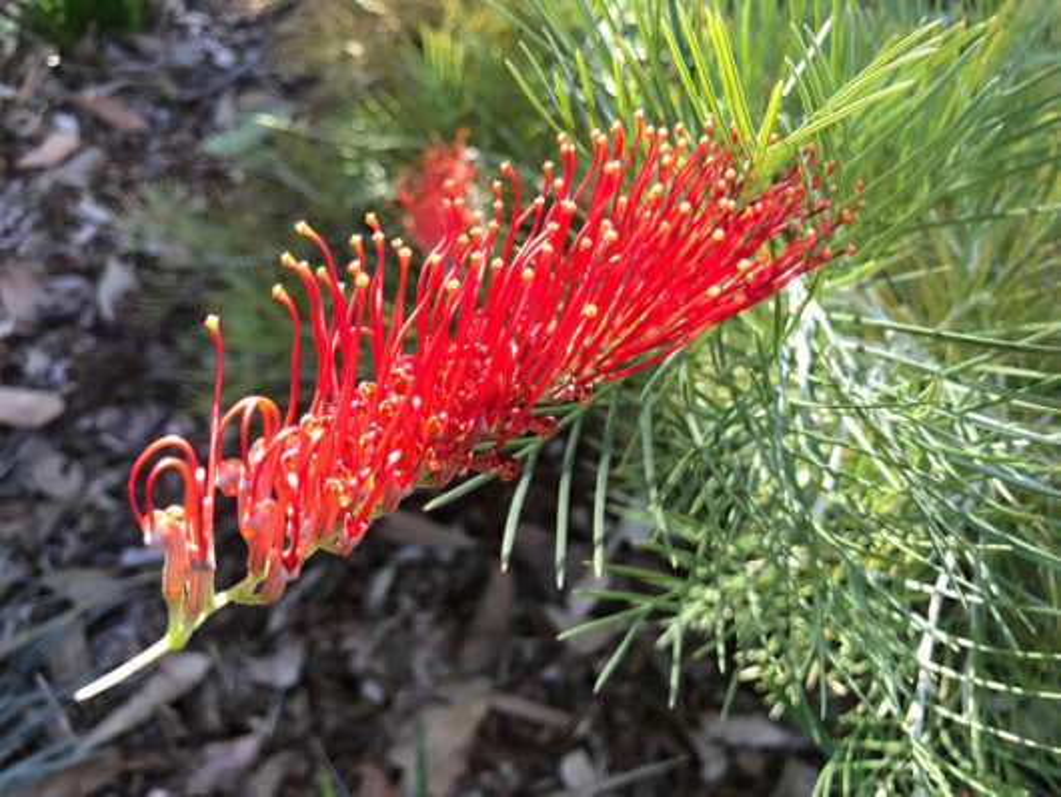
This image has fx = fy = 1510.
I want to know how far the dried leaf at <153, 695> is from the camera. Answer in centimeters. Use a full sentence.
The dried leaf at <153, 695> is at a depth of 47 cm.
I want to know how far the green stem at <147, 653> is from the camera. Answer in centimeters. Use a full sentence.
The green stem at <147, 653> is at a depth of 25 cm.
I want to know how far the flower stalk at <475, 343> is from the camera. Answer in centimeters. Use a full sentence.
The flower stalk at <475, 343> is at a depth of 27 cm.
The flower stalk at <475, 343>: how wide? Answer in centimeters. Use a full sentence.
The breadth of the flower stalk at <475, 343> is about 5 cm.
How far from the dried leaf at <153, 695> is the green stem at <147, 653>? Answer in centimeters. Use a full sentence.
A straight line from the green stem at <147, 653> to the dried leaf at <153, 695> would be 24 cm long.
